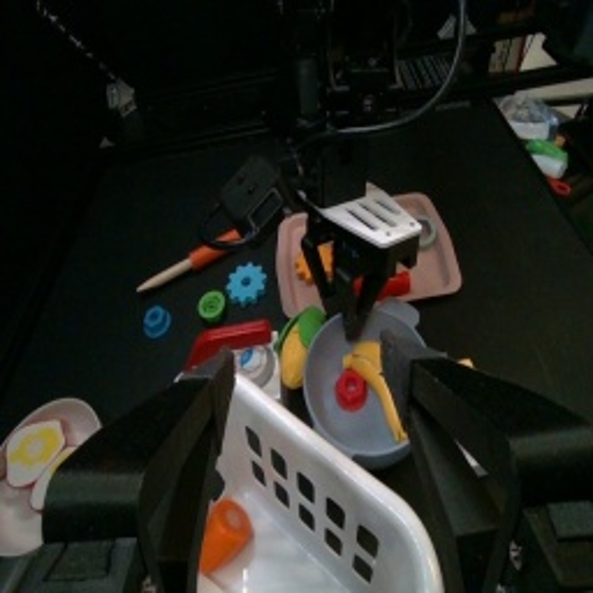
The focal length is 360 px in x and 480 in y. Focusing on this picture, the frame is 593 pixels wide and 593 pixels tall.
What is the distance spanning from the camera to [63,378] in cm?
42.4

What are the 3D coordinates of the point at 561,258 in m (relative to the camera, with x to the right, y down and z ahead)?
(0.322, -0.038, 0.439)

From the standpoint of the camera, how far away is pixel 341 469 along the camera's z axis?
0.708 feet

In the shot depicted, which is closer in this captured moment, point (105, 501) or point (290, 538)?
point (105, 501)

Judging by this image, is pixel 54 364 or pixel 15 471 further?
pixel 54 364

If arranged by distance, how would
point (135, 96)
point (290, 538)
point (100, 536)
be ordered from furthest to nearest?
point (135, 96), point (290, 538), point (100, 536)

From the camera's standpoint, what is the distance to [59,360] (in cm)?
43.9

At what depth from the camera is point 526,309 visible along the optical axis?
40.6 centimetres

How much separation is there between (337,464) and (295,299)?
243 mm

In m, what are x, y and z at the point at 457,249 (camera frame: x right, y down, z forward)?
(0.205, -0.048, 0.465)

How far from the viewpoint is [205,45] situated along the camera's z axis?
722 millimetres

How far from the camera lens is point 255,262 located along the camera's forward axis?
48.8 cm

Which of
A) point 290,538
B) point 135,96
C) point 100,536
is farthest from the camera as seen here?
point 135,96

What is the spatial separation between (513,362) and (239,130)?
1.686 ft

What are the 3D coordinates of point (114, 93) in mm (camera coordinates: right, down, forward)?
(-360, -304, 709)

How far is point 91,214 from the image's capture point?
586 millimetres

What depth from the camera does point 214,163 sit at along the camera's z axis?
2.047 ft

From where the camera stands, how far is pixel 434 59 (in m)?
0.692

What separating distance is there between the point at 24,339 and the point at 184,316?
207 mm

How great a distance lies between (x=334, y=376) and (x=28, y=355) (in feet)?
1.245

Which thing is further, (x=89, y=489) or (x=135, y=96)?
(x=135, y=96)

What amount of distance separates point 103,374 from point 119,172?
1.086ft

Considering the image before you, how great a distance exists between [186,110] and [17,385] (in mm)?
475
